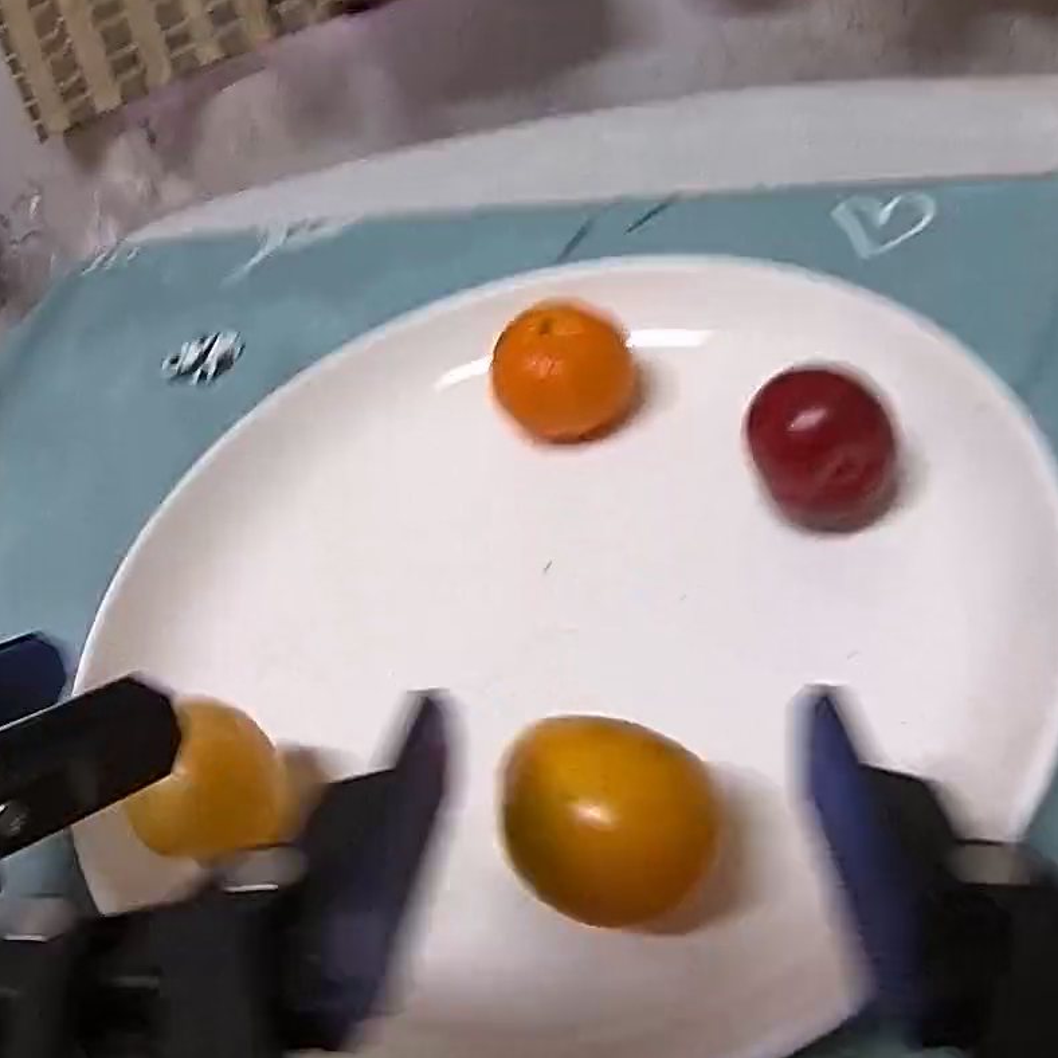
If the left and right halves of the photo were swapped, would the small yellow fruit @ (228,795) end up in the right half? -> yes
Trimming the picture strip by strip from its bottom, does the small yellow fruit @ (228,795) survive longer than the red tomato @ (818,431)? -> no
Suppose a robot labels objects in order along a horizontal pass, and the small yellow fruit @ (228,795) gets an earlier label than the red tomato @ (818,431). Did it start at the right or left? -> left
